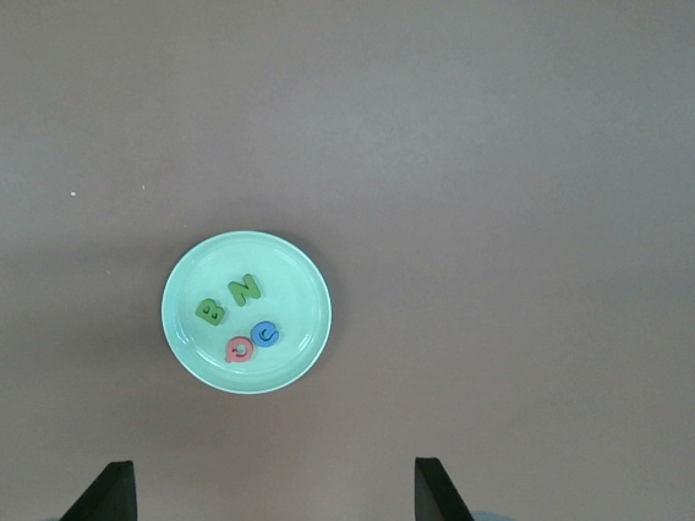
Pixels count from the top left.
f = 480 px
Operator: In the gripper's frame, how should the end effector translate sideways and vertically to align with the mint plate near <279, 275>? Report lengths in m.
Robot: left 0.017m, up 0.036m
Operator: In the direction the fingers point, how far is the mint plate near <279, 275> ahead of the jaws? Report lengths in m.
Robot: 0.409m
